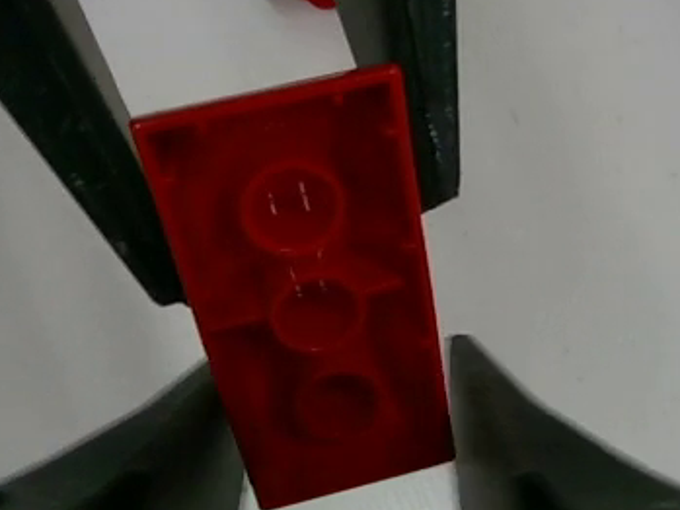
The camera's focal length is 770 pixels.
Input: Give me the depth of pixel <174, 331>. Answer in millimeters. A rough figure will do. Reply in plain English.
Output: It's 381 millimetres away.
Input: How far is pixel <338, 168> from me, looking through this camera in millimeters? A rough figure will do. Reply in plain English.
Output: It's roughly 98 millimetres from the lens.
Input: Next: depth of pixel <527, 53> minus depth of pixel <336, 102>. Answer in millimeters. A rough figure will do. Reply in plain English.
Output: Just about 361 millimetres.
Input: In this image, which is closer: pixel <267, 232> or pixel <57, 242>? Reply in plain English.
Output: That's pixel <267, 232>.
